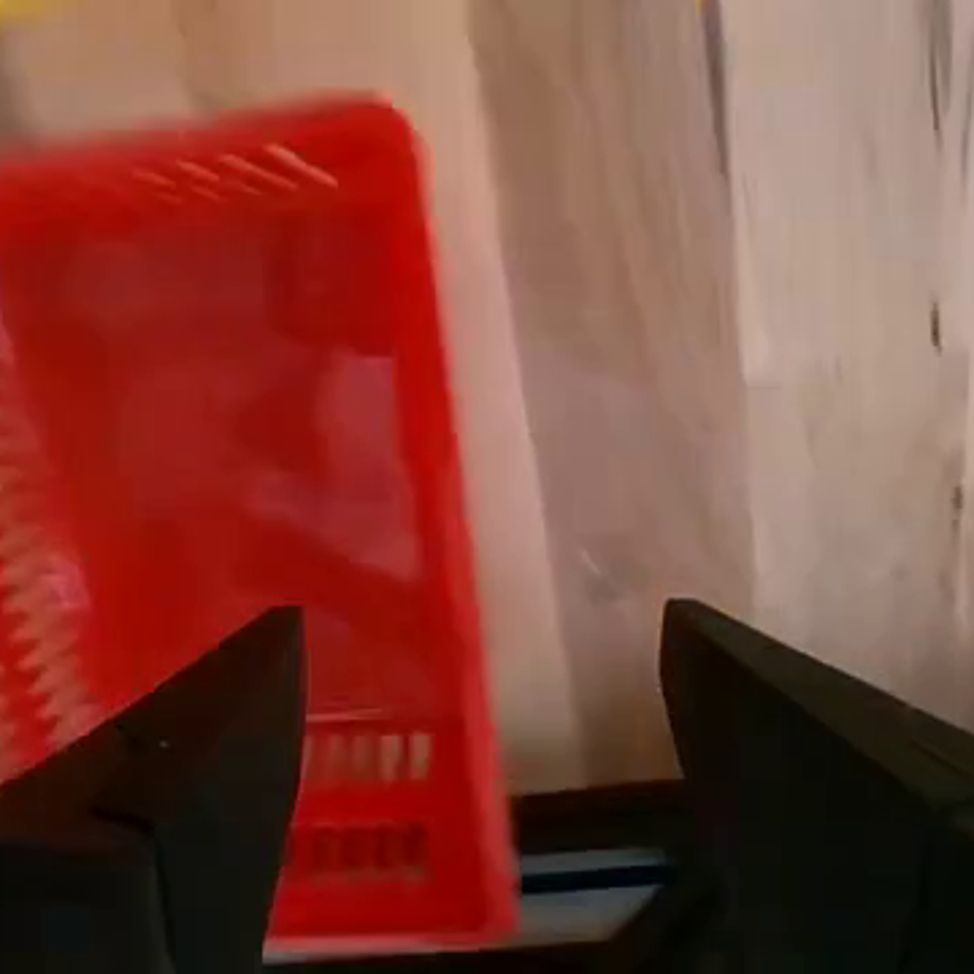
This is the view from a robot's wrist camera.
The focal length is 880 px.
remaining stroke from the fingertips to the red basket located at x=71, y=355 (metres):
0.090
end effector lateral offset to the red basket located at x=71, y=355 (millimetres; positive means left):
83
